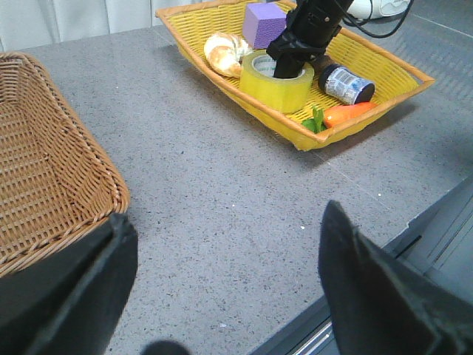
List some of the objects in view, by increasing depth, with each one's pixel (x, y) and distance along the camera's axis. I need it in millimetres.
brown wicker basket: [58, 185], 394 mm
orange toy carrot: [333, 116], 487 mm
dark bottle: [335, 80], 570 mm
bread roll: [224, 52], 583 mm
yellow tray: [396, 80], 594 mm

